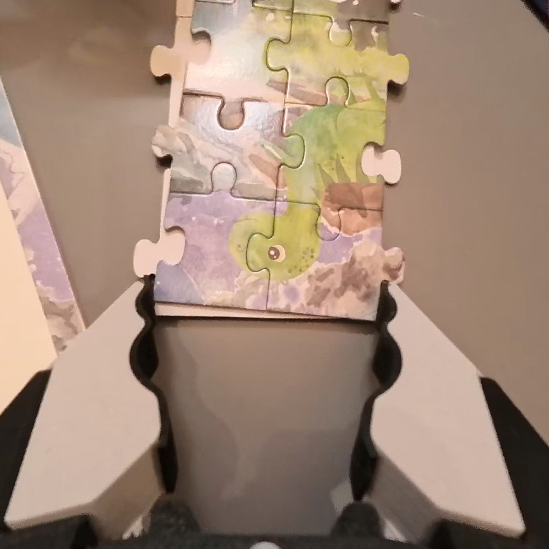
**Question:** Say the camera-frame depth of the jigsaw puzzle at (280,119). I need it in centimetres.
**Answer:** 17.2

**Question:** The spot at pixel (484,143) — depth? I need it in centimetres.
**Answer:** 17.8

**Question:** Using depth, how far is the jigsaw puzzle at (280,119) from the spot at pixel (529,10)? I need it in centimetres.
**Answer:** 14.0

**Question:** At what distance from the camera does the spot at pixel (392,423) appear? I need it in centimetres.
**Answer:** 7.2

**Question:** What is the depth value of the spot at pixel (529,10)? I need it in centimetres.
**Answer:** 20.0

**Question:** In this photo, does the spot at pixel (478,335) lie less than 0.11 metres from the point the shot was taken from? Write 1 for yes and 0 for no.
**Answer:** 0

